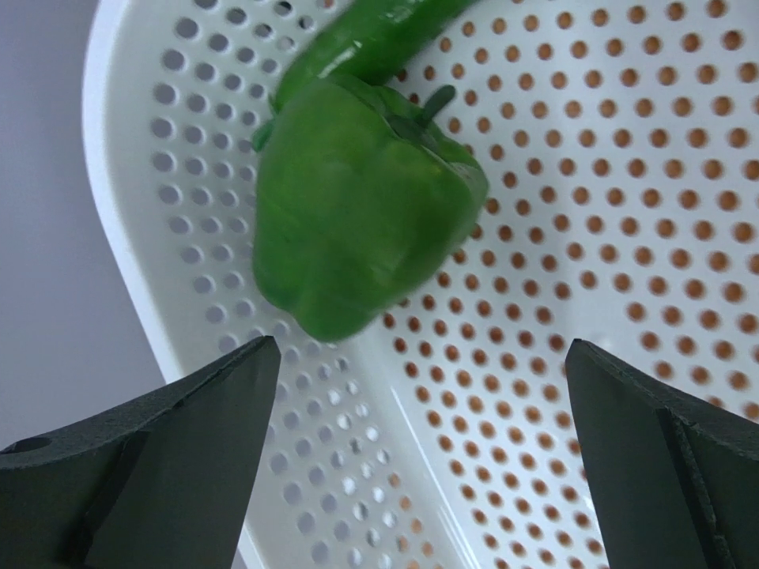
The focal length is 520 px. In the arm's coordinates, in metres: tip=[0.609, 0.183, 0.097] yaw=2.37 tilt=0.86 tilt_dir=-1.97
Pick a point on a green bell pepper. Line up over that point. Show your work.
Green bell pepper: pixel (358, 208)
Spot straight below the gripper: (488, 321)
Error right in the image ≈ -0.021 m
Error up in the image ≈ 0.043 m
Image right, in the arm's axes = (cos(yaw), sin(yaw)) = (cos(2.37), sin(2.37)) = (-0.717, 0.697)
Image up, in the arm's axes = (-sin(yaw), cos(yaw)) = (-0.697, -0.717)
Move = error right * image right + error up * image up = -0.021 * (-0.717, 0.697) + 0.043 * (-0.697, -0.717) = (-0.015, -0.045) m
Target = tip + move = (0.609, 0.183) + (-0.015, -0.045) = (0.594, 0.138) m
Distance to move = sqrt((-0.015)^2 + (-0.045)^2) = 0.047 m
Lined up before moving (within 0.02 m)? 0.047 >= 0.02, so no
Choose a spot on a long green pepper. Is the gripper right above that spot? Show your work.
Long green pepper: pixel (375, 35)
Spot straight below the gripper: (488, 321)
Error right in the image ≈ -0.032 m
Error up in the image ≈ 0.105 m
Image right, in the arm's axes = (cos(yaw), sin(yaw)) = (cos(2.37), sin(2.37)) = (-0.717, 0.697)
Image up, in the arm's axes = (-sin(yaw), cos(yaw)) = (-0.697, -0.717)
Move = error right * image right + error up * image up = -0.032 * (-0.717, 0.697) + 0.105 * (-0.697, -0.717) = (-0.050, -0.098) m
Target = tip + move = (0.609, 0.183) + (-0.050, -0.098) = (0.559, 0.085) m
Distance to move = sqrt((-0.050)^2 + (-0.098)^2) = 0.110 m
Lined up (within 0.02 m)? 0.110 >= 0.02, so no
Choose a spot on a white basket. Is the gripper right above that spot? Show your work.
White basket: pixel (674, 213)
Spot straight below the gripper: (488, 321)
Error right in the image ≈ 0.067 m
Error up in the image ≈ 0.043 m
Image right, in the arm's axes = (cos(yaw), sin(yaw)) = (cos(2.37), sin(2.37)) = (-0.717, 0.697)
Image up, in the arm's axes = (-sin(yaw), cos(yaw)) = (-0.697, -0.717)
Move = error right * image right + error up * image up = 0.067 * (-0.717, 0.697) + 0.043 * (-0.697, -0.717) = (-0.078, 0.016) m
Target = tip + move = (0.609, 0.183) + (-0.078, 0.016) = (0.531, 0.199) m
Distance to move = sqrt((-0.078)^2 + 0.016^2) = 0.080 m
Lined up (within 0.02 m)? 0.080 >= 0.02, so no
